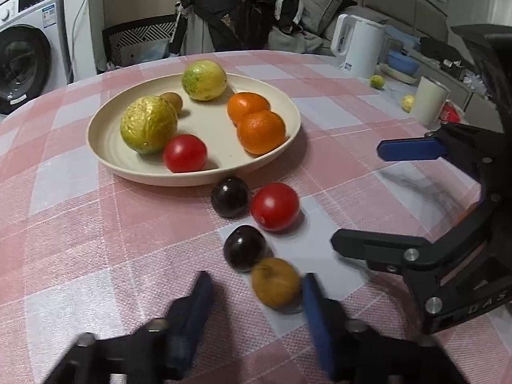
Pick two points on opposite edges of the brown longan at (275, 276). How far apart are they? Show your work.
Actual size: about 2.8 cm
Edge pixels: (275, 257), (275, 310)
Size in the image = 310 - 257 = 53 px
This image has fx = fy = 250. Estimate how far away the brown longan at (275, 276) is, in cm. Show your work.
Depth = focal length * actual size / size in the image = 250 * 2.8 / 53 = 13.2 cm
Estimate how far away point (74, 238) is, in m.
0.13
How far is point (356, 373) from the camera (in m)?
0.06
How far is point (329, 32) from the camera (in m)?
1.37
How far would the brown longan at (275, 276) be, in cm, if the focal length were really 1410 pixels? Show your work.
Depth = focal length * actual size / size in the image = 1410 * 2.8 / 53 = 74.5 cm
